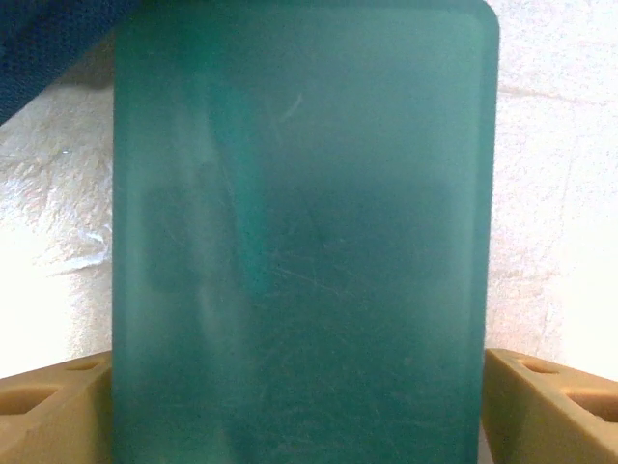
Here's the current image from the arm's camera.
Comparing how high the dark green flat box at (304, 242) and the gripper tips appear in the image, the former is higher.
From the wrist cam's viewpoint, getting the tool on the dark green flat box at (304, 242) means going up.
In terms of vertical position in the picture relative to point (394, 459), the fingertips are further up.
